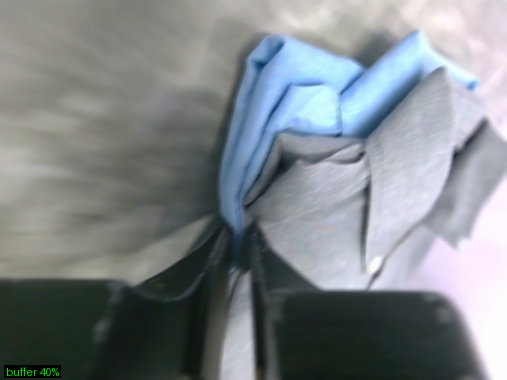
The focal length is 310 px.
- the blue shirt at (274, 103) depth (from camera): 0.12 m
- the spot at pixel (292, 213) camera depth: 0.14 m
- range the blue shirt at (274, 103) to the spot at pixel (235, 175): 0.03 m
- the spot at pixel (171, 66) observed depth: 0.11 m
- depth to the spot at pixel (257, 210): 0.14 m
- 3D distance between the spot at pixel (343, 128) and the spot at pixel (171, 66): 0.08 m
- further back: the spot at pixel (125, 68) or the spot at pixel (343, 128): the spot at pixel (343, 128)
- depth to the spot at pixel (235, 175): 0.13 m
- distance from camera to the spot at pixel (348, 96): 0.14 m
